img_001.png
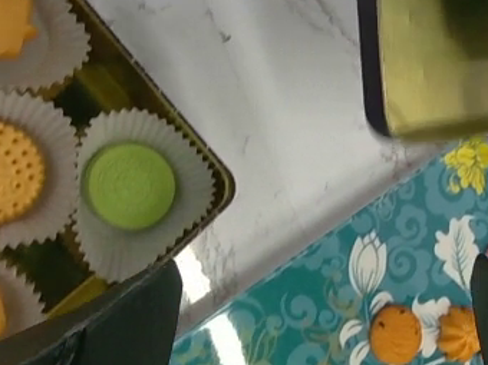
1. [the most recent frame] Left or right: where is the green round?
left
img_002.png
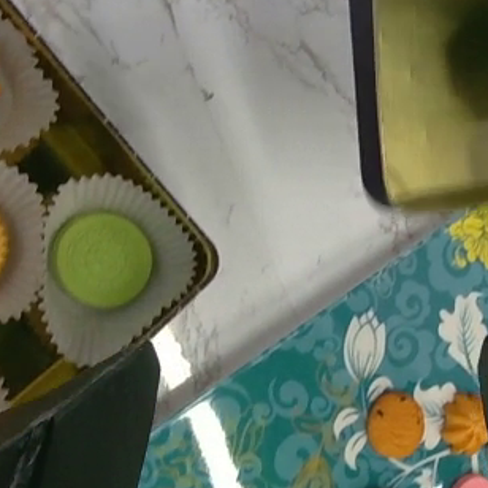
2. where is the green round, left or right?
left
